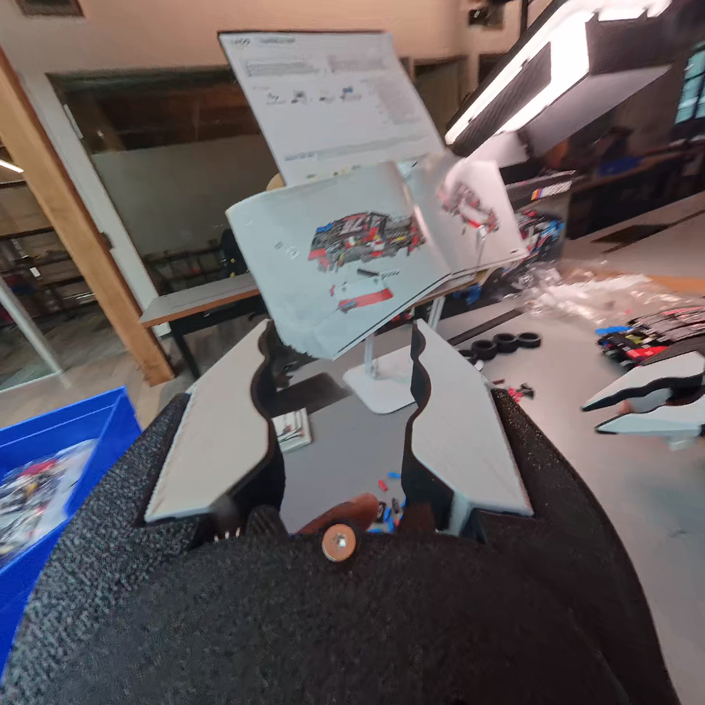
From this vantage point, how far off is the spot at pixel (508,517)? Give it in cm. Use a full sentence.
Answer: In this image, the depth of the spot at pixel (508,517) is roughly 6.0 cm.
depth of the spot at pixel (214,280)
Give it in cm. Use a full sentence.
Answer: Along the camera's viewing axis, the spot at pixel (214,280) is 369.8 cm out.
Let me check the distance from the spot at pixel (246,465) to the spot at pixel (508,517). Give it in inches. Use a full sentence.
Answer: Measured point to point, the spot at pixel (246,465) and the spot at pixel (508,517) are 2.3 in apart.
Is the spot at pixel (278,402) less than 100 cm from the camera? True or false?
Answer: True
